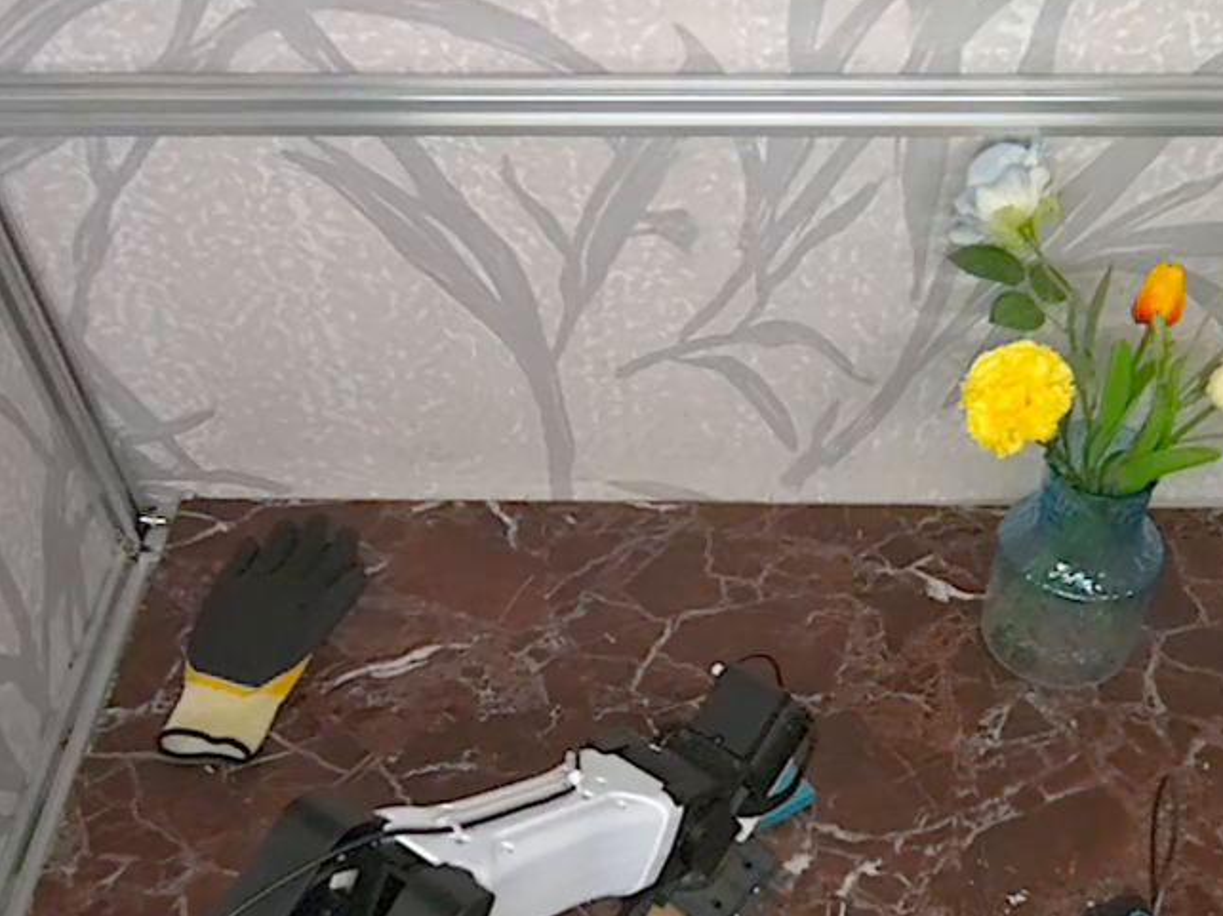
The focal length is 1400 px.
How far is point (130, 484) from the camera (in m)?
1.236
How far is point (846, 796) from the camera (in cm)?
105.1
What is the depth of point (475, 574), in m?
1.197
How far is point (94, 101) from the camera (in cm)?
95.9
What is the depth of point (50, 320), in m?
1.091
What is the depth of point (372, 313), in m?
1.117
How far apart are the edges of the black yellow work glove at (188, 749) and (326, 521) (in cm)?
24.0
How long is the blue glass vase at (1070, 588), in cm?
18.7
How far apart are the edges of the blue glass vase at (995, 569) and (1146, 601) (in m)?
0.112
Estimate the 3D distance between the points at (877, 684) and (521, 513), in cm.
35.6
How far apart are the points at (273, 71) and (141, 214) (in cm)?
16.8
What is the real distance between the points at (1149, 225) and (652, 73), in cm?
39.1
